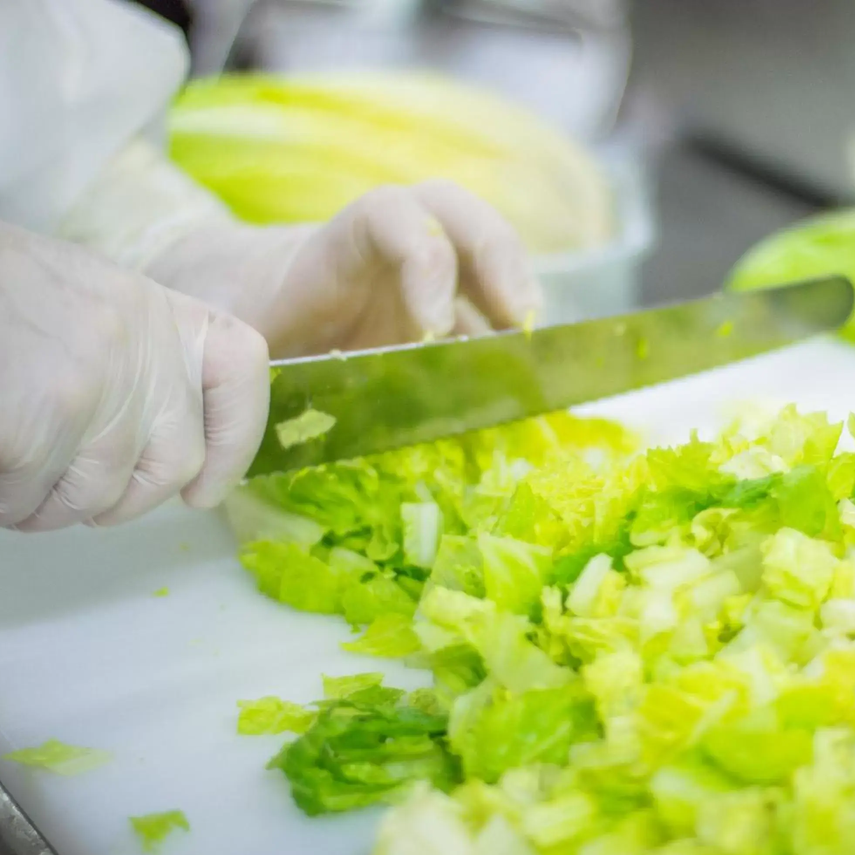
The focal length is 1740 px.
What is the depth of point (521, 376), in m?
0.702
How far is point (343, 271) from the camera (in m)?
0.742
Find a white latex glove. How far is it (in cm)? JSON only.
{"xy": [364, 272], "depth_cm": 74.3}
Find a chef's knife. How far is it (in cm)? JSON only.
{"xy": [525, 372], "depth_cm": 70.2}
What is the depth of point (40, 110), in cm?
78.6
